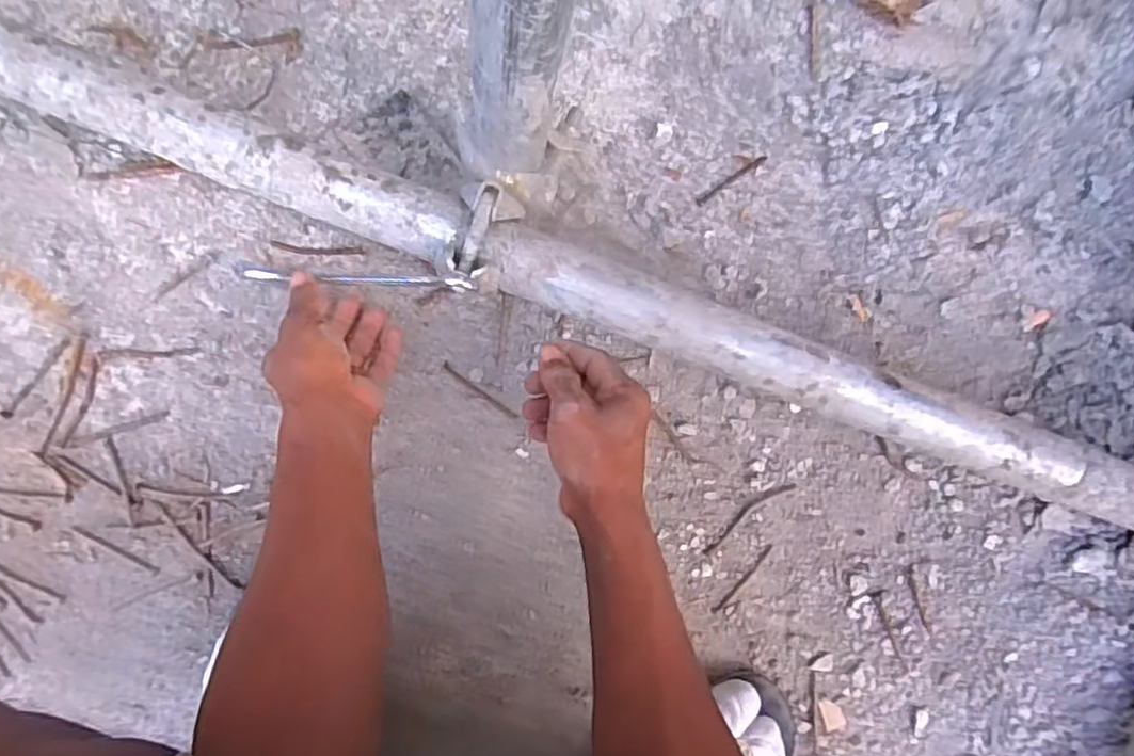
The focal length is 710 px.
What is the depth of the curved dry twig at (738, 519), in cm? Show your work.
Opposite edges: (701, 553), (792, 483)
Real size ≈ 9.8 cm
Size in pixels = √((792 - 701)² + (553 - 483)²) = 115 px
Distance from the camera = focal length · real size / size in pixels = 710 · 9.8 / 115 = 60.5 cm
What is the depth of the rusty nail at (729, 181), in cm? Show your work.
Opposite edges: (696, 205), (764, 155)
Real size ≈ 7.3 cm
Size in pixels = √((764 - 696)² + (205 - 155)²) = 84 px
Distance from the camera = focal length · real size / size in pixels = 710 · 7.3 / 84 = 61.7 cm
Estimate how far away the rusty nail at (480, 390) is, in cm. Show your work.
Opposite edges: (442, 364), (518, 420)
Real size ≈ 7.8 cm
Size in pixels = √((518 - 442)² + (420 - 364)²) = 94 px
Distance from the camera = focal length · real size / size in pixels = 710 · 7.8 / 94 = 58.9 cm
